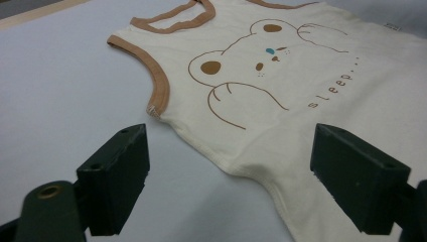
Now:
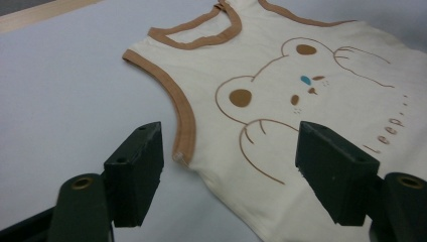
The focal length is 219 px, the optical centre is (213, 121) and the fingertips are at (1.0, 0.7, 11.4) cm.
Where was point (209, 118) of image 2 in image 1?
[182, 83]
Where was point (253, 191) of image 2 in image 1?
[217, 135]
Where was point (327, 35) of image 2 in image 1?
[292, 16]
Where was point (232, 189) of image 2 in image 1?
[198, 134]
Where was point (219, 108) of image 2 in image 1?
[191, 76]
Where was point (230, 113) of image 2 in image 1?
[200, 79]
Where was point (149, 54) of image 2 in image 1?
[130, 38]
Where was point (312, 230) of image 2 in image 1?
[264, 155]
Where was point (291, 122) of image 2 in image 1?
[255, 83]
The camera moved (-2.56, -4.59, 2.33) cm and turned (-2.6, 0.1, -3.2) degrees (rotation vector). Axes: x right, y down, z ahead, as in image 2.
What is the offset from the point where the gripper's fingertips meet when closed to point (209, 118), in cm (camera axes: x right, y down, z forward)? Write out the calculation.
Same point in image 1: (182, 83)
Lens distortion: small
With the camera's turn undone = (182, 83) rotated by (2.6, -0.1, 3.2) degrees = (184, 71)
Disparity in y = 71 - 118 = -47 px
Pixels from centre = 71 - 121 = -50 px
Depth = (focal length · move down - pixels from centre · move ahead) / disparity = (219 · (-4.59) - (-50) · 2.33) / (-47) = (-1005.21 - (-116.5)) / (-47) = -888.71 / (-47) = 18.9 cm
Right of the camera = (x - centre x) · depth / focal length = (209 - 213) · 18.9 / 219 = -0.3 cm
Down from the camera = (y - centre y) · depth / focal length = (118 - 121) · 18.9 / 219 = -0.3 cm
From the fingertips = (right, down, depth) - fingertips = (-0.3, -0.3, 18.9) - (1.0, 0.7, 11.4) = (-1.3, -1.0, 7.5) cm
Between the fingers? no
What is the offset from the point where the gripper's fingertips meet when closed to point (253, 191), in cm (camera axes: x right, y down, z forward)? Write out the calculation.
Same point in image 1: (217, 135)
Lens distortion: small
With the camera's turn undone = (217, 135) rotated by (2.6, -0.1, 3.2) degrees = (216, 125)
Disparity in y = 125 - 191 = -66 px
Pixels from centre = 125 - 121 = 4 px
Depth = (focal length · move down - pixels from centre · move ahead) / disparity = (219 · (-4.59) - 4 · 2.33) / (-66) = (-1005.21 - 9.32) / (-66) = -1014.53 / (-66) = 15.4 cm
Right of the camera = (x - centre x) · depth / focal length = (253 - 213) · 15.4 / 219 = 2.8 cm
Down from the camera = (y - centre y) · depth / focal length = (191 - 121) · 15.4 / 219 = 4.9 cm
From the fingertips = (right, down, depth) - fingertips = (2.8, 4.9, 15.4) - (1.0, 0.7, 11.4) = (1.8, 4.2, 4.0) cm
Between the fingers? no
